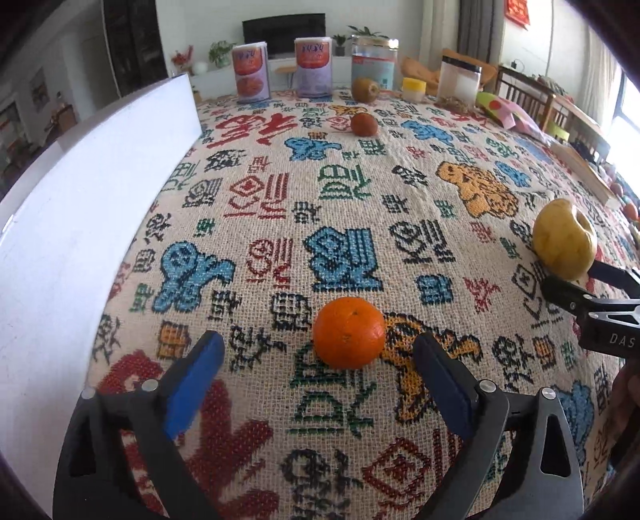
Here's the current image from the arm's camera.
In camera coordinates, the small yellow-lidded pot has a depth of 35.2 centimetres.
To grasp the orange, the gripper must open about 3.1 centimetres.
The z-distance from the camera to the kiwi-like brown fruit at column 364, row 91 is 32.9 centimetres.
